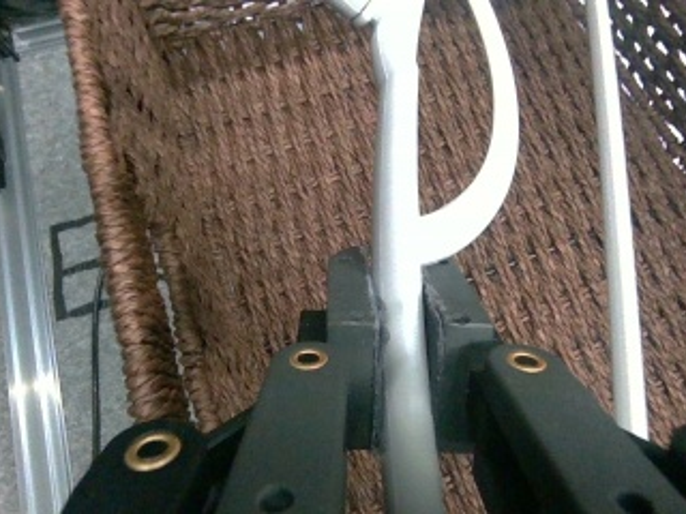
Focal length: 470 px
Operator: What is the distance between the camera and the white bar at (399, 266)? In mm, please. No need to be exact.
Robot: 92
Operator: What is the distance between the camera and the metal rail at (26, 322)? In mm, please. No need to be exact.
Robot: 827
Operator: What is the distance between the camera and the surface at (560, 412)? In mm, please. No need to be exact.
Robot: 60
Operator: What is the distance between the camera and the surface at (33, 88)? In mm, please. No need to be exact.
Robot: 959
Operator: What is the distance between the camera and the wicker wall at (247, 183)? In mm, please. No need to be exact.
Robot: 247
